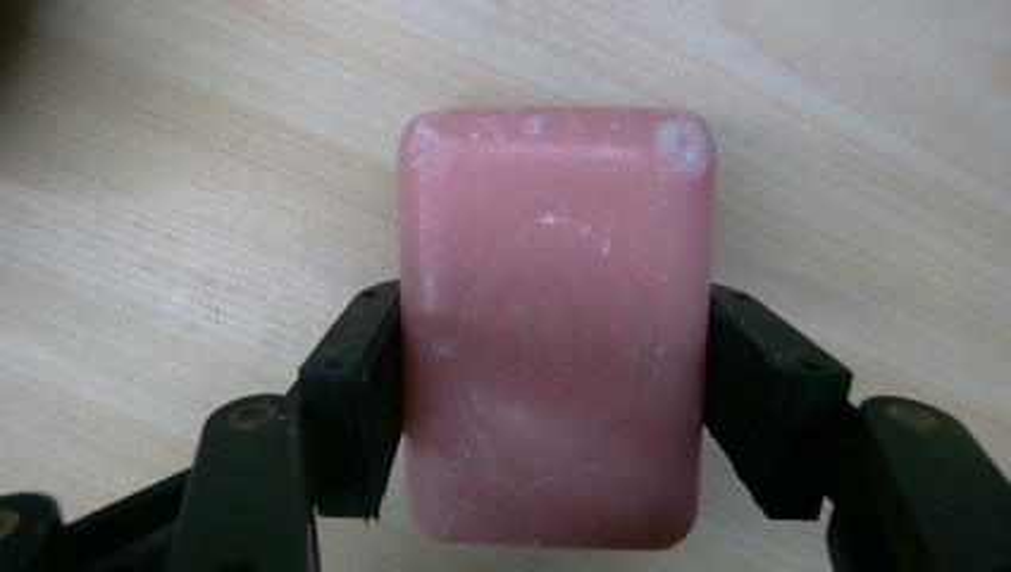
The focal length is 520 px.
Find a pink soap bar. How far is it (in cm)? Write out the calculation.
Pixel: (556, 196)
Edges: (404, 328), (704, 328)
Apparent span = 704 - 404 = 300 px
Actual span ≈ 4.8 cm
Distance from the camera = focal length × actual span / apparent span = 520 × 4.8 / 300 = 8.3 cm
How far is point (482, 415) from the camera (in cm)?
8.4
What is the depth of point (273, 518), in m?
0.052
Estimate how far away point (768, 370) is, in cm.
7.2
